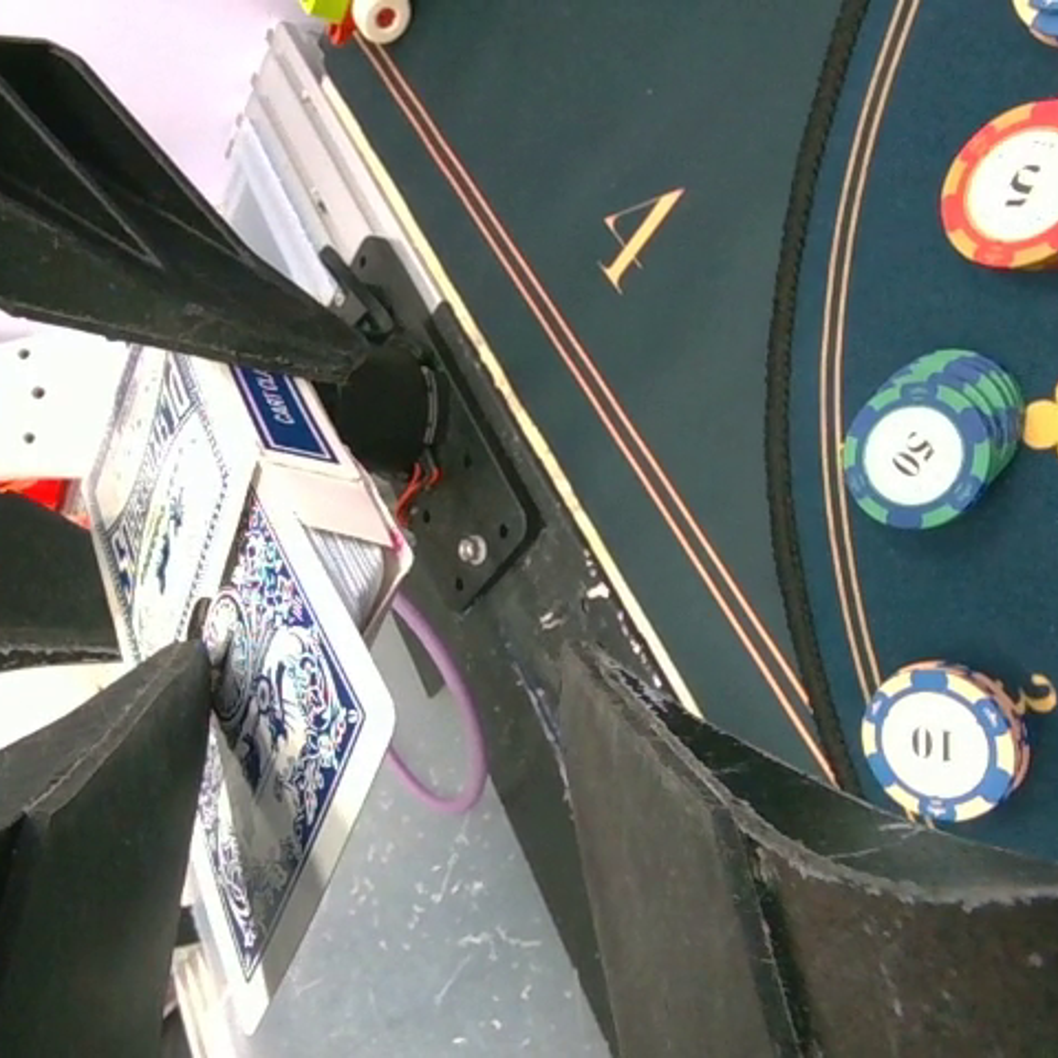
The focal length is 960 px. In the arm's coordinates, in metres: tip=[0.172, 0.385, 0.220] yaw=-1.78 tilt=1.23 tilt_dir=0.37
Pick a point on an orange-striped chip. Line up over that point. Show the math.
Orange-striped chip: at (1030, 181)
Where the gripper would land: (968, 676)
Error right in the image ≈ 0.025 m
Error up in the image ≈ 0.123 m
Image right, in the arm's axes = (cos(yaw), sin(yaw)) = (cos(-1.78), sin(-1.78)) = (-0.208, -0.978)
Image up, in the arm's axes = (-sin(yaw), cos(yaw)) = (0.978, -0.208)
Move = error right × image right + error up × image up = 0.025 × (-0.208, -0.978) + 0.123 × (0.978, -0.208) = (0.115, -0.050) m
Goal = tip + move = (0.172, 0.385) + (0.115, -0.050) = (0.287, 0.335) m
Distance to move = √(0.115² + (-0.050)²) = 0.125 m
Lined up before the move (within 0.02 m)? 0.125 ≥ 0.02, so no
